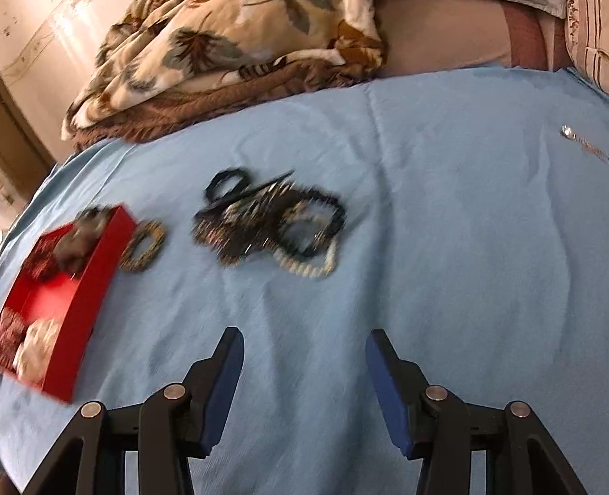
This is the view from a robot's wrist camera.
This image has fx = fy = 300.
- I need to know which is nearer the camera, the point at x=291, y=77 or the point at x=257, y=257.
= point at x=257, y=257
- how far is the point at x=145, y=168 from the point at x=257, y=257 in real life
Use centimetres. Digits only.
= 33.0
- depth of the point at x=145, y=168
Use centimetres. Digits only.
= 42.9
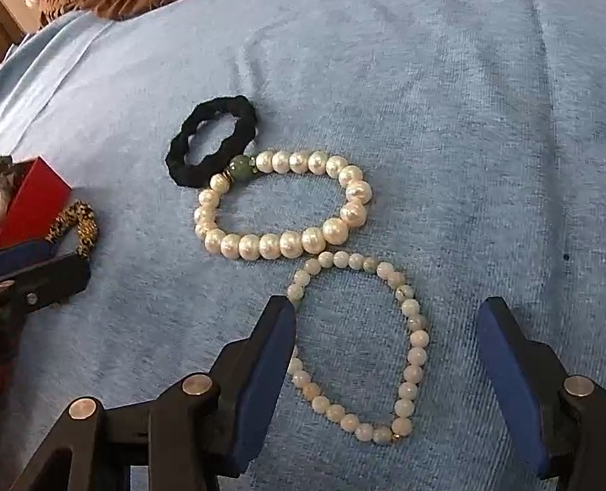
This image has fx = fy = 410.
- I need to know which is nearer the camera, the point at x=72, y=11 or the point at x=394, y=140.
= point at x=394, y=140
- how far is the point at x=217, y=4 from the point at x=72, y=11 in real life
Use centimetres. Digits only.
= 32.7
- depth of the point at x=40, y=108
Use centimetres. Digits only.
= 38.8
